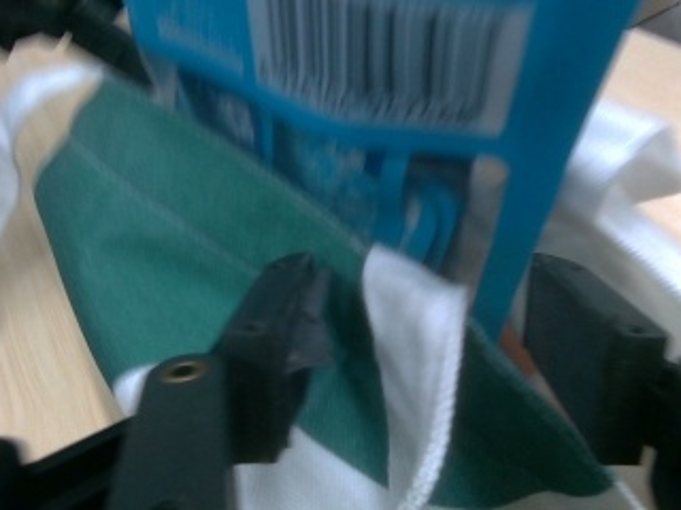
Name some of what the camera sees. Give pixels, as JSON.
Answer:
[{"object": "green panel", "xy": [184, 245]}]

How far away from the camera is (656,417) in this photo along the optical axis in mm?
65

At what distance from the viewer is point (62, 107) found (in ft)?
1.24

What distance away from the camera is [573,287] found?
81mm

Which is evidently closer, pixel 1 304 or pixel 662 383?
pixel 662 383

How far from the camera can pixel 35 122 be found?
36.7 cm

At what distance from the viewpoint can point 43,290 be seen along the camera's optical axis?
0.27 meters

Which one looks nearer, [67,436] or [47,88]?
[67,436]

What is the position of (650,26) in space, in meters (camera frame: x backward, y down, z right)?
(-1.651, -0.869, 1.175)

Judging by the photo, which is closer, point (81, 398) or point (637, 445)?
point (637, 445)

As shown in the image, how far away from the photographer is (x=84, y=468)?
0.07 metres

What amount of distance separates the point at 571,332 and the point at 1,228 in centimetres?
32.6

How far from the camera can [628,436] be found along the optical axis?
0.07 metres

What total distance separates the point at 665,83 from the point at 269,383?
0.39 meters

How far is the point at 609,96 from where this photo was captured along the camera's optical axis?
32.5 cm

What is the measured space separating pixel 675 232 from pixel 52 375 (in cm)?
33.8

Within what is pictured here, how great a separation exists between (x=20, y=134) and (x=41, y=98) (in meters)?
0.04

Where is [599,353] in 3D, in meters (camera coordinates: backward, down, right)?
(-0.070, 0.016, 0.041)
